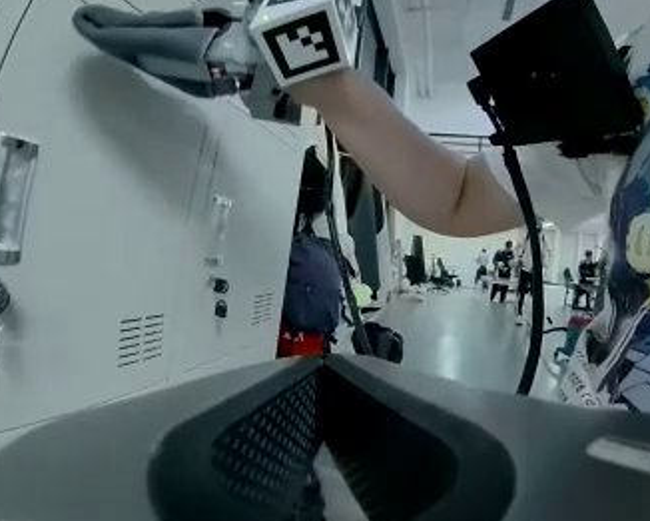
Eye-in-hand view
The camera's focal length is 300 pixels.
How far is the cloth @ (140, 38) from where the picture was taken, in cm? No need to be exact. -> 18 centimetres or so.
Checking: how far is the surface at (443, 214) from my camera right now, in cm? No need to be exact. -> It's roughly 37 centimetres from the lens.
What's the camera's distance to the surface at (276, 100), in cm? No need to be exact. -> Roughly 27 centimetres.
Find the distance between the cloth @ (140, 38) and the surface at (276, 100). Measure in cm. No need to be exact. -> 14 centimetres or so.
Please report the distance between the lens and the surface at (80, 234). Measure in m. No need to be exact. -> Roughly 0.25 metres from the viewpoint.
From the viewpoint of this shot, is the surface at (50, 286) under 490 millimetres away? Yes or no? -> Yes
